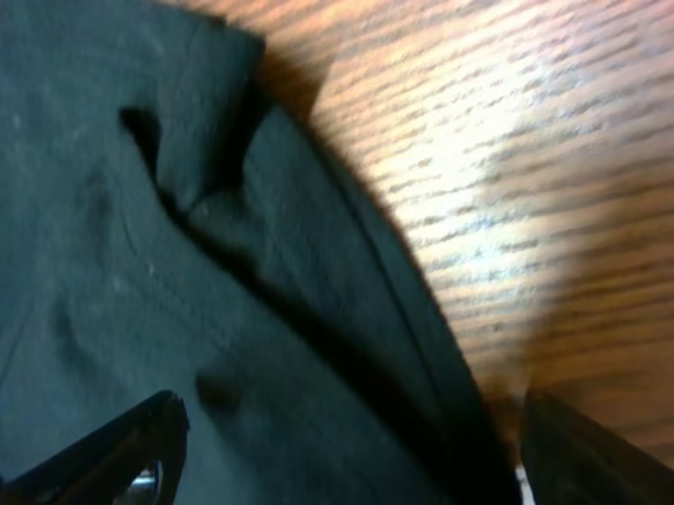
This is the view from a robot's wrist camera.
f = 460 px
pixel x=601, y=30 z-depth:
3.3 inches.
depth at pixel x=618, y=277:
3.5 inches.
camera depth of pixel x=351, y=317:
4.2 inches.
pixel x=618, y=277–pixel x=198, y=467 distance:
4.5 inches.
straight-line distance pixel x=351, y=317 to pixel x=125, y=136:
3.1 inches.
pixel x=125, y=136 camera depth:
5.0 inches.
